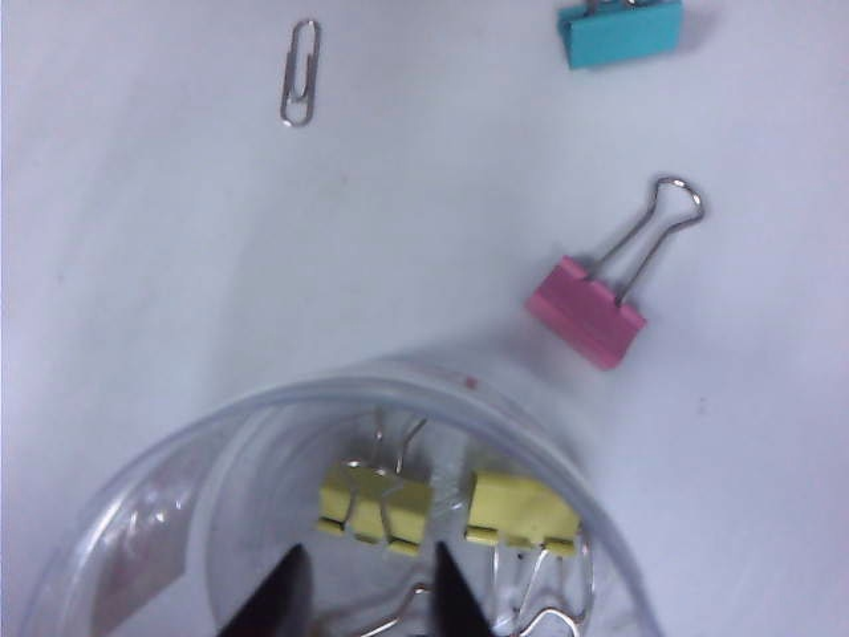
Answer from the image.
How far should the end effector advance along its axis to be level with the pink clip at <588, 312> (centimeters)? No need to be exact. 6 cm or so.
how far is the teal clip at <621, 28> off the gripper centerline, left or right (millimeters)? 51 mm to the right or so.
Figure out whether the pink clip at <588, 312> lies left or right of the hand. right
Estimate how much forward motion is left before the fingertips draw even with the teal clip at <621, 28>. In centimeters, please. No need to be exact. Around 9 cm to go.
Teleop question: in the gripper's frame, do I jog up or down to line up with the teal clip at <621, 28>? You'd move up.
